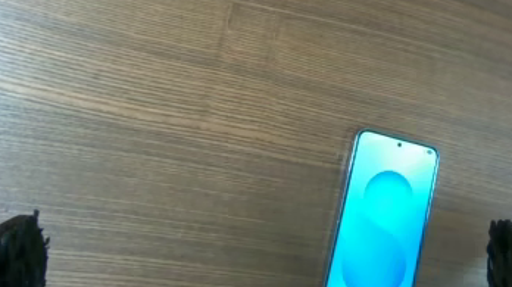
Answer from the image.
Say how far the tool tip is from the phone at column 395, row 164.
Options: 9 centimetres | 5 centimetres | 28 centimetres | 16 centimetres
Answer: 28 centimetres
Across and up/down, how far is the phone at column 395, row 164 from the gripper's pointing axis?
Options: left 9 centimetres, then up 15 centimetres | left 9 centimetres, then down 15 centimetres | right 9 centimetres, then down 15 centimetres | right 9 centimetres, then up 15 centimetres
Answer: right 9 centimetres, then down 15 centimetres
